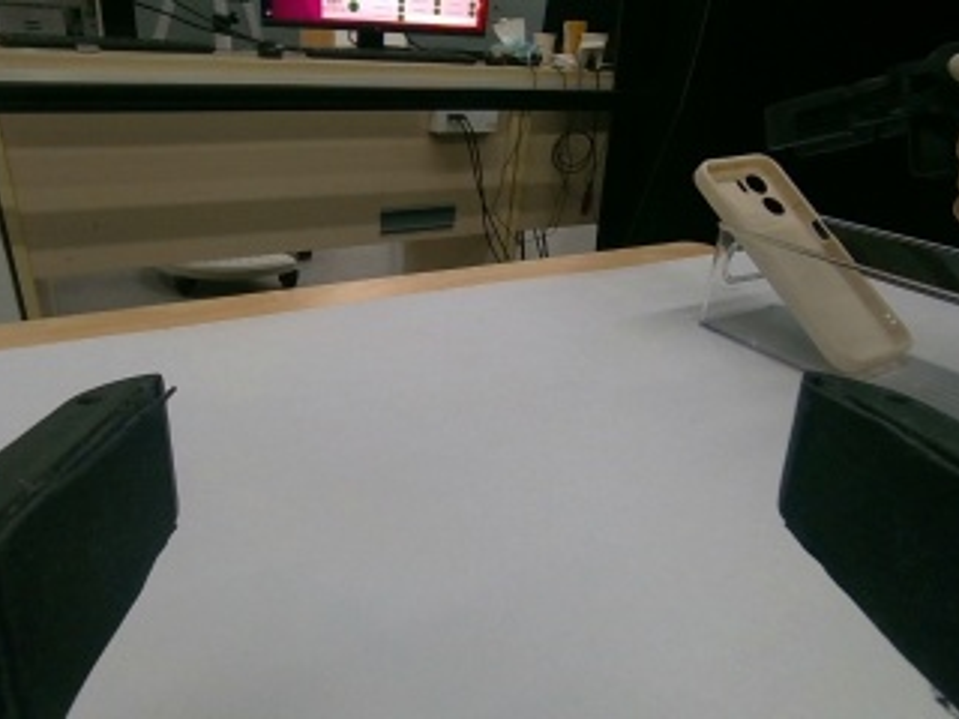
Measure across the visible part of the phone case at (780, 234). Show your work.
Physical size ≈ 17.4 cm
Edge pixels: (722, 159), (882, 364)
Size in the image = √((882 − 722)² + (364 − 159)²) = 260 px
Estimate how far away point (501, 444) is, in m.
0.31
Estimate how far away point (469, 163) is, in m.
1.63
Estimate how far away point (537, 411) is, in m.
0.34
